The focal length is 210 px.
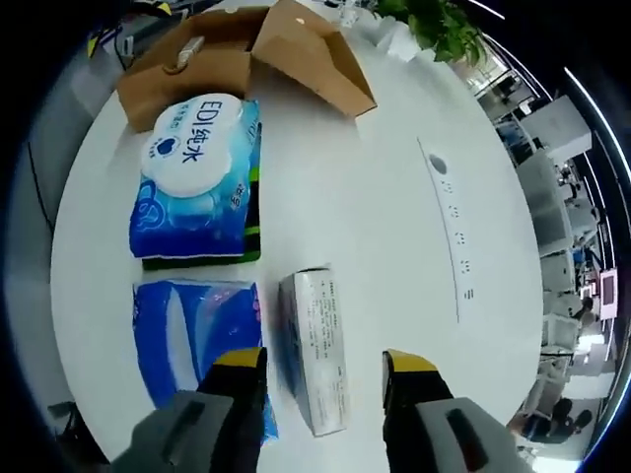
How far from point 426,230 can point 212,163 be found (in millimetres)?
243

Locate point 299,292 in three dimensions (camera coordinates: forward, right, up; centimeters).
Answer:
(11.5, -1.4, -2.1)

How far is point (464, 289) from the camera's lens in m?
0.252

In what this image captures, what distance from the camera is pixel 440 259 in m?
0.243

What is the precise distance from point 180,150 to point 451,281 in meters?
0.319

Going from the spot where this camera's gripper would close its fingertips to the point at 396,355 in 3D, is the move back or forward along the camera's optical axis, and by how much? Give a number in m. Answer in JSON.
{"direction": "back", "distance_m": 0.033}

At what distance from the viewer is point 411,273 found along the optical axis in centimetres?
22.3

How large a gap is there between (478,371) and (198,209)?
1.413ft

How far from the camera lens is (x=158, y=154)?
9.2cm

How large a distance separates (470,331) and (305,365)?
0.902 ft

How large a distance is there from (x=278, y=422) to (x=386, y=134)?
377 mm

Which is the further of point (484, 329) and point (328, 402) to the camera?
point (484, 329)

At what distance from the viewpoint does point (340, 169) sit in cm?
21.8

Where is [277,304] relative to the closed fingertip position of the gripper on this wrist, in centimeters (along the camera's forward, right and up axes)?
(4.4, -5.2, 1.2)

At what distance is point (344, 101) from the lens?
192 mm

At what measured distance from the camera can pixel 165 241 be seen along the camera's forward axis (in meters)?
0.112

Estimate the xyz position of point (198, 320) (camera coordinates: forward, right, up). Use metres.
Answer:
(0.100, -0.073, -0.038)

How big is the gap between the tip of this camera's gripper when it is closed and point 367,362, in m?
0.085

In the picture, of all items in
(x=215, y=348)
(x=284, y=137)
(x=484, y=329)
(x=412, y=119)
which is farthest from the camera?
(x=412, y=119)

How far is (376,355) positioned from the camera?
0.191 meters

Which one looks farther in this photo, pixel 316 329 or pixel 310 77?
pixel 310 77

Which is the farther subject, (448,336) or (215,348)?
(448,336)

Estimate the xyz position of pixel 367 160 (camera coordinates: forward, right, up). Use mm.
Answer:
(234, 52, 116)

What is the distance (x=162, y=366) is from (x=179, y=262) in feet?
0.289

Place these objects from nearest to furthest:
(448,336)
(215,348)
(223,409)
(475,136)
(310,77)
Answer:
(223,409), (215,348), (310,77), (448,336), (475,136)

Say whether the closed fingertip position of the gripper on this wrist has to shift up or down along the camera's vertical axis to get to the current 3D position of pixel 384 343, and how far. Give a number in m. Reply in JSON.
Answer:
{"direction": "down", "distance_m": 0.037}

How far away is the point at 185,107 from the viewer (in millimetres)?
108
